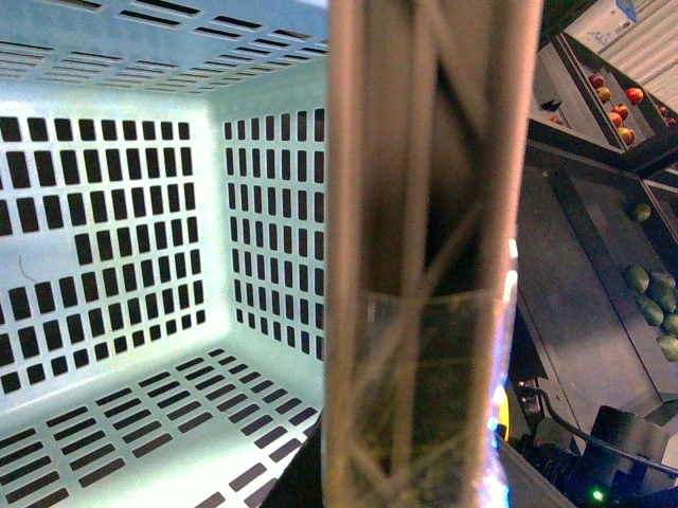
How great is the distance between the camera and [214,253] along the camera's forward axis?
0.351 meters

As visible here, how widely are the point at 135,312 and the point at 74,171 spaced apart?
0.356ft

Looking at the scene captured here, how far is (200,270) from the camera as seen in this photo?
13.83 inches

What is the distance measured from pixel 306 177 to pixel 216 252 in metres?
0.120

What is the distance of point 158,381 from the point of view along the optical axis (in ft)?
1.018

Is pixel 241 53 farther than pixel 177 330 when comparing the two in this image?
No

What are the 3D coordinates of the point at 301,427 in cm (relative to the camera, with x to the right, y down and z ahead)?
(-2.4, 10.7, 26.9)

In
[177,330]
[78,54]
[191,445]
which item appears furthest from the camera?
[177,330]

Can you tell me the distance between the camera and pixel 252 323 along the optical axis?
353mm

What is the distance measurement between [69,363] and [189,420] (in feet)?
0.307

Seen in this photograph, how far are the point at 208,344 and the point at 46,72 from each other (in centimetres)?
22.8

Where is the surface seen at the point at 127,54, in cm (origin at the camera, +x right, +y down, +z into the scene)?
(-9.6, -9.3, 19.0)

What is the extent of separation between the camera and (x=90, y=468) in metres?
0.235

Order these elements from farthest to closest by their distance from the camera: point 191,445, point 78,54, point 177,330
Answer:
point 177,330 > point 191,445 > point 78,54

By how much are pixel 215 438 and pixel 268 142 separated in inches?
7.70

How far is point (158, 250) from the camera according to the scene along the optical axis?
0.318m

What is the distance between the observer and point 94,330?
29.8 cm

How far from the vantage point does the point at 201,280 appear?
0.354m

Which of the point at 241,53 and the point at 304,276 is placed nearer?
the point at 241,53

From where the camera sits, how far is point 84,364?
0.295m

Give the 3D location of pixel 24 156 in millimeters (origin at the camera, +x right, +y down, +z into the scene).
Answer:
(-178, -59, 237)

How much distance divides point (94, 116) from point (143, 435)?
203mm
